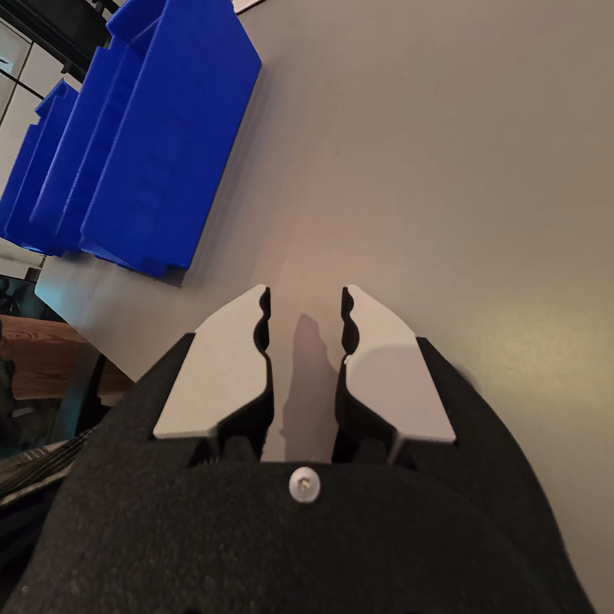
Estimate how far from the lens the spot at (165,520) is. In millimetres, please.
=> ~44 mm
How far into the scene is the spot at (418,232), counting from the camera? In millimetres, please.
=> ~166 mm
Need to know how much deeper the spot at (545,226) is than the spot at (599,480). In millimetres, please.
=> ~27 mm
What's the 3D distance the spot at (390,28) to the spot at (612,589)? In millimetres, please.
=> ~361 mm
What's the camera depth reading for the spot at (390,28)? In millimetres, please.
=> ~215 mm
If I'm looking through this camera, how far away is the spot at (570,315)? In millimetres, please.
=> ~120 mm
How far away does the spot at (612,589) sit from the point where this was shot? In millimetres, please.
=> ~97 mm
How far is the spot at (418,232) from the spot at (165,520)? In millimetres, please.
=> ~176 mm
